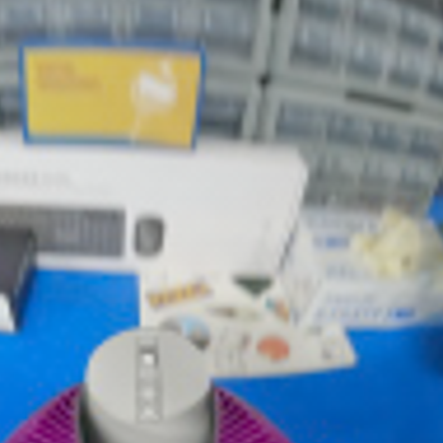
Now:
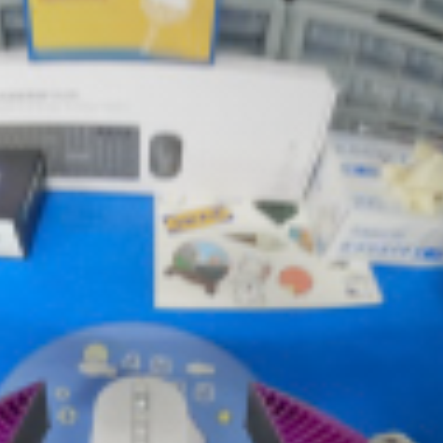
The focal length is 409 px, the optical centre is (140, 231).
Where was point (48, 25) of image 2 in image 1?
[43, 111]
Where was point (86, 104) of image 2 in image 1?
[75, 187]
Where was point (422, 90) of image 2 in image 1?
[389, 160]
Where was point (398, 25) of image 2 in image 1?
[366, 101]
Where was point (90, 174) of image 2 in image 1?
[77, 253]
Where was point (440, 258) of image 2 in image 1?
[411, 317]
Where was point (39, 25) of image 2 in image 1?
[34, 110]
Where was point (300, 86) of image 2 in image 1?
[274, 168]
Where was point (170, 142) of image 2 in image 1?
[153, 224]
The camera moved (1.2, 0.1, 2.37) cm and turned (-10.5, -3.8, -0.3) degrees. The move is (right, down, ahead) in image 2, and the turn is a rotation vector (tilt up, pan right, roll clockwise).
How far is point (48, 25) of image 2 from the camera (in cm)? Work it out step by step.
Same point in image 1: (43, 111)
Lens distortion: too large to triangulate
Estimated depth ≈ 28.6 cm
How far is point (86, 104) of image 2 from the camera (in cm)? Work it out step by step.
Same point in image 1: (75, 187)
Lens distortion: too large to triangulate
Estimated depth ≈ 34.0 cm
